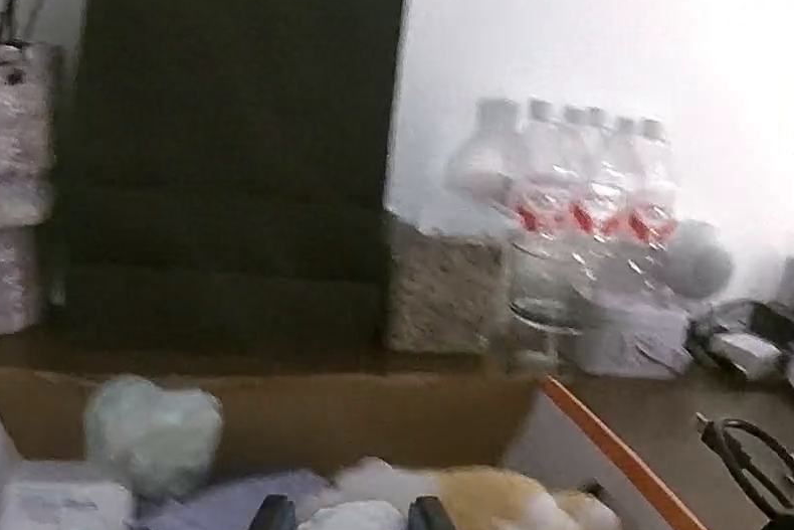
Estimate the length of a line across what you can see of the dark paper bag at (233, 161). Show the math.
True size ≈ 26.0 cm
Opposite edges: (57, 151), (386, 171)
Apparent size = sqrt((386 - 57)^2 + (171 - 151)^2) = 330 px
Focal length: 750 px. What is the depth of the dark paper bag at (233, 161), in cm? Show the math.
Distance = focal length * true size / apparent size = 750 * 26.0 / 330 = 59.1 cm
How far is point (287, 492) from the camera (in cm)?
35.3
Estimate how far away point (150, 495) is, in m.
0.34
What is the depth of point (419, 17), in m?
0.65
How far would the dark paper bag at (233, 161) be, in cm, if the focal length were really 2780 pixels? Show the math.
Distance = focal length * true size / apparent size = 2780 * 26.0 / 330 = 219.0 cm
